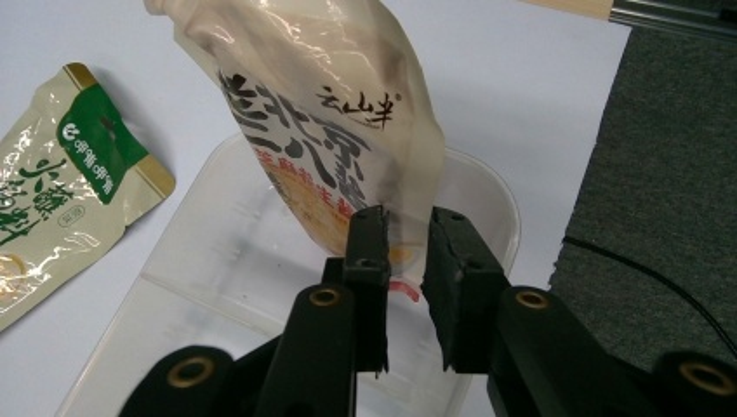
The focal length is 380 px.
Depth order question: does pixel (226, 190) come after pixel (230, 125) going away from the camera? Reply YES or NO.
NO
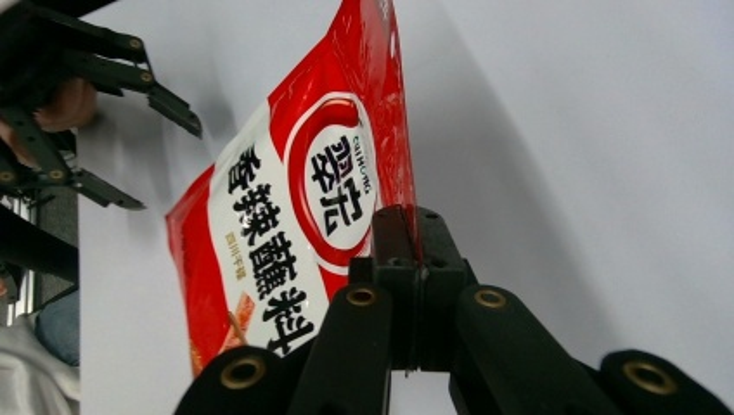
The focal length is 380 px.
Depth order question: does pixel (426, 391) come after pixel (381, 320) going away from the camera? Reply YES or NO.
YES
